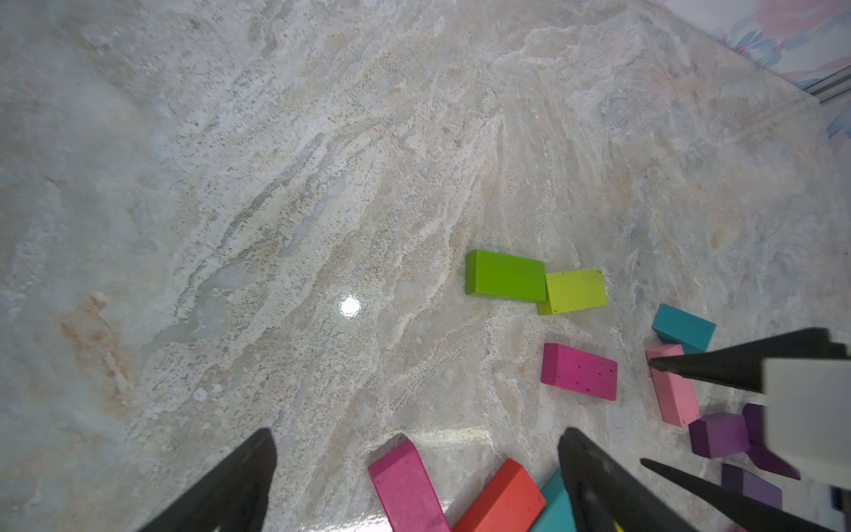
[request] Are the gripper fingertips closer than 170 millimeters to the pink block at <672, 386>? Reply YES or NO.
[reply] NO
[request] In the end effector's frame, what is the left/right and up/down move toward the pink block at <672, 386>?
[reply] right: 216 millimeters, down: 109 millimeters
